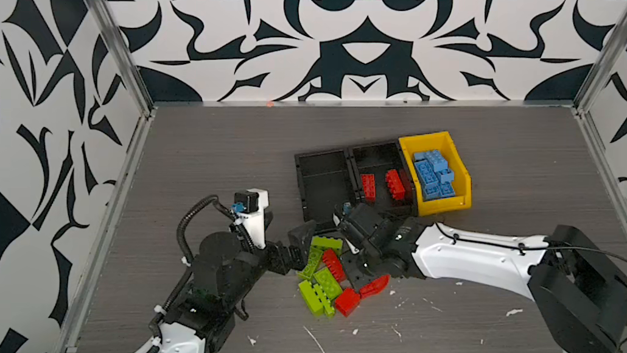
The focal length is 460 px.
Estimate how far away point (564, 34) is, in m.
1.135
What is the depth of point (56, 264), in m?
0.908
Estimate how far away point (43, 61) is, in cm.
87.0
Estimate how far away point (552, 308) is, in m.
0.489
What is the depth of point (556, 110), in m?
1.272
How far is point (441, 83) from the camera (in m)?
1.251
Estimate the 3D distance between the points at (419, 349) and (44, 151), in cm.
79.5
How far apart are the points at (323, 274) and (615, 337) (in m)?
0.553
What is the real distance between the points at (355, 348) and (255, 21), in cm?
74.7
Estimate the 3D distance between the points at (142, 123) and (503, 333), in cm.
103.3
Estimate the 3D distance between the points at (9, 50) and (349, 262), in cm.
68.1
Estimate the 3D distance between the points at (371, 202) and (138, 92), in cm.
68.3
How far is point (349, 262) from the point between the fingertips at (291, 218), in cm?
13.0
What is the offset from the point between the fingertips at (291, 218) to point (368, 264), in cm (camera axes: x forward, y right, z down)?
-6.6, 13.6, 6.8
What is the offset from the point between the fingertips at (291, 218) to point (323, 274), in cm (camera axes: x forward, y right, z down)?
9.6, 5.4, 12.6
